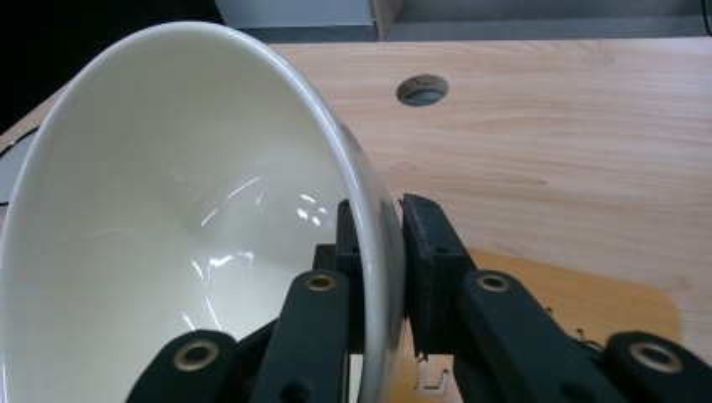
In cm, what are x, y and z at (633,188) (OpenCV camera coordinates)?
(18.1, -0.8, 23.5)

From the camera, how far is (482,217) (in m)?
0.248

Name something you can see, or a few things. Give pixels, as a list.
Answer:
- bowl [193, 219]

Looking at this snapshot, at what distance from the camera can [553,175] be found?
0.839 ft

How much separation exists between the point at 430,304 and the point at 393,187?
8.31 inches

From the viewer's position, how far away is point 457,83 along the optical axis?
34.1 cm

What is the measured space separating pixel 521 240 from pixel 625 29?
1.416 meters

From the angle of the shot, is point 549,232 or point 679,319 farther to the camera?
point 549,232

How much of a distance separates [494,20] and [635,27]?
465mm

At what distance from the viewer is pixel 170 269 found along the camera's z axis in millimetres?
158

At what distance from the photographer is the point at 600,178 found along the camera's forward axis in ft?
0.805

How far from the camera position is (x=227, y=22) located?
5.723 feet

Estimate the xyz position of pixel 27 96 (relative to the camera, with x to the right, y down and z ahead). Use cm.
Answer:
(-105.1, -33.7, 116.5)

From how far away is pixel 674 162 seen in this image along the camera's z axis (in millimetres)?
241

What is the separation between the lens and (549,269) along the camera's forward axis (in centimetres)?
21.4

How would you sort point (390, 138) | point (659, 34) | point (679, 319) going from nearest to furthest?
point (679, 319) → point (390, 138) → point (659, 34)

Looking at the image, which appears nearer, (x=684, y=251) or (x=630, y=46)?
(x=684, y=251)

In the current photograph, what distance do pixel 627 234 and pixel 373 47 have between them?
311mm
